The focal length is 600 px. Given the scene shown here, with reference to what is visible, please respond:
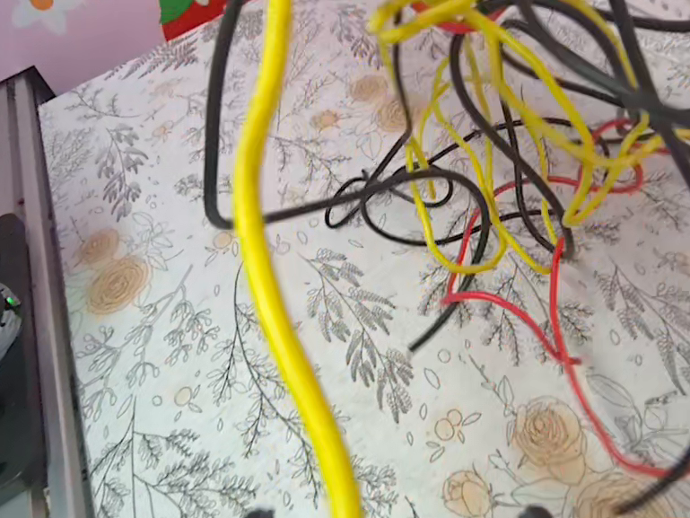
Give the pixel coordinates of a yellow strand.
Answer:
(275,55)

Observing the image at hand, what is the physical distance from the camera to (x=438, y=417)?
260 millimetres

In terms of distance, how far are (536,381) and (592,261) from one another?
6.6 cm

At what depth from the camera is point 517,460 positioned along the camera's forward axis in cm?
23.9

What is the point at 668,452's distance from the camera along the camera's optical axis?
223 mm

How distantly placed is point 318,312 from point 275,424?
0.184ft

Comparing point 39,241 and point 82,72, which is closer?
point 39,241

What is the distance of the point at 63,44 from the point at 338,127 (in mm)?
331

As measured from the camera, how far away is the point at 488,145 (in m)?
0.339

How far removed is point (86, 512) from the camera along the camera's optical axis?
0.289 metres

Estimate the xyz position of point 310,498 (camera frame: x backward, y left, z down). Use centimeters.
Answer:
(-25.7, 1.2, 9.0)

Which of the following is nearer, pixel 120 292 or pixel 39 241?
pixel 120 292

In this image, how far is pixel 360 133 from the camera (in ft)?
1.276

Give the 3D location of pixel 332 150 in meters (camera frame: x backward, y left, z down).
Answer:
(-0.387, 0.006, -0.067)

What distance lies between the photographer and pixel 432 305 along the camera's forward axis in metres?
0.294

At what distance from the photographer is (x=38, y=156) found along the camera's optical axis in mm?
487

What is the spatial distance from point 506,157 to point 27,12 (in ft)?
1.508

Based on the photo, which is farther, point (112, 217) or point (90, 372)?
point (112, 217)
